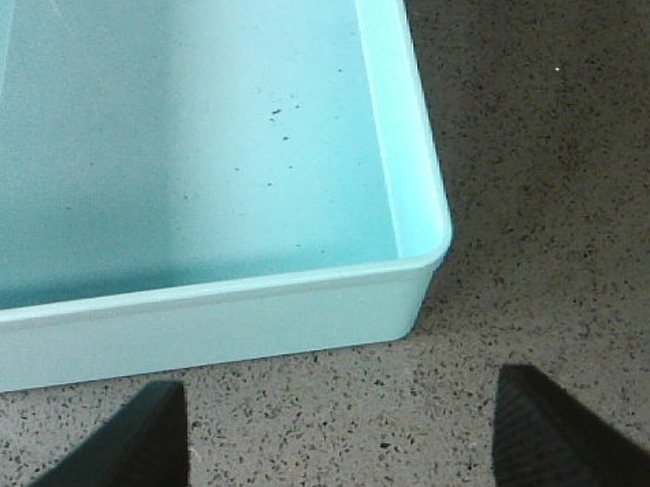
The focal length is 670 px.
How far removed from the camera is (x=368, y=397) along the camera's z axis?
1.006 feet

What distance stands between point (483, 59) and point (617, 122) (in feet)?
0.27

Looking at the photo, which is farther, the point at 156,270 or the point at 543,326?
the point at 156,270

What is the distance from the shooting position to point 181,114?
385mm

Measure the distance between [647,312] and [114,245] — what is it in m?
0.27

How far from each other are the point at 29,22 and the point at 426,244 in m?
0.32

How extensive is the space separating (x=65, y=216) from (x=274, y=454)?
0.550ft

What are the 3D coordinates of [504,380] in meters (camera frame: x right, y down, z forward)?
(0.030, 0.023, 0.111)

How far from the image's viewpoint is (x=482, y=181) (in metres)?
0.35

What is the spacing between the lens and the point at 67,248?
0.35m

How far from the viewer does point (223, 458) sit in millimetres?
301

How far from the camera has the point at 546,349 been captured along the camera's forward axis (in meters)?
0.31

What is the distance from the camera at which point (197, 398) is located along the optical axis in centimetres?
31.4

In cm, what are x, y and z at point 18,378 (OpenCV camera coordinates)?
(-13.2, 5.8, 30.0)

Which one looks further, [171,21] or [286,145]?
[171,21]

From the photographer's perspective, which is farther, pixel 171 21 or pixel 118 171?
pixel 171 21

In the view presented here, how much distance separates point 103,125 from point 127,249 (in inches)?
3.26

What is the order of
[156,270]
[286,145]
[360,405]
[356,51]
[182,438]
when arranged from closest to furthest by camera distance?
[182,438] < [360,405] < [156,270] < [286,145] < [356,51]

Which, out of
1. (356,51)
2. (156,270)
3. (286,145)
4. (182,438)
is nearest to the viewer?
(182,438)

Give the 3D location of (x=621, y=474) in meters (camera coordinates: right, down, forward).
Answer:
(0.036, 0.028, 0.080)

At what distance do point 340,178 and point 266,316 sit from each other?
123mm

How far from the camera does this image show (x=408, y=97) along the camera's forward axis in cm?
25.3

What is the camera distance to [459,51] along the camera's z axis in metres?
0.39
